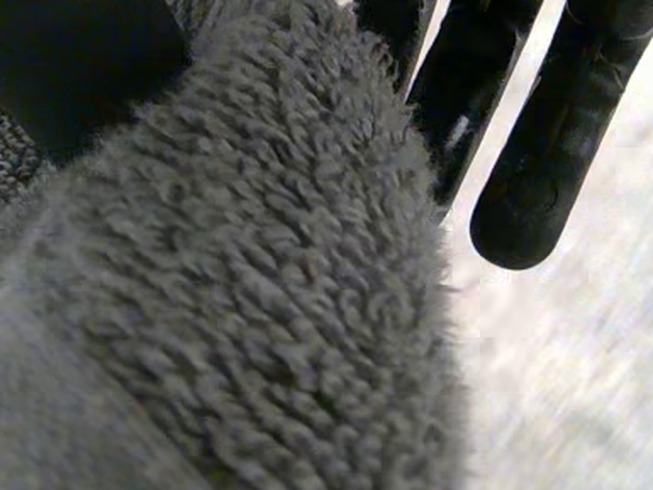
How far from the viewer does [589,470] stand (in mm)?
580

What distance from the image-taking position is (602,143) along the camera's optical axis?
0.689m

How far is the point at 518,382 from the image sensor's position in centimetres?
61.1

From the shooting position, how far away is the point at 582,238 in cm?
65.5

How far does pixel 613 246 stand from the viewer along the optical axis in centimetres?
64.9

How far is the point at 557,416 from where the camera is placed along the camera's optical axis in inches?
23.52

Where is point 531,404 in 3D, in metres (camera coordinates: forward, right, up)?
(0.603, 0.184, -0.143)

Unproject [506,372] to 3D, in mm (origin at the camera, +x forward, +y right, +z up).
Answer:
(615, 164, -117)

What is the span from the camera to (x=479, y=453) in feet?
1.944

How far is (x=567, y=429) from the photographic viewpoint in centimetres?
59.3

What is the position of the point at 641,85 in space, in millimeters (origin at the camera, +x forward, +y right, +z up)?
(707, 331, 168)

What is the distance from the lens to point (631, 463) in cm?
57.8
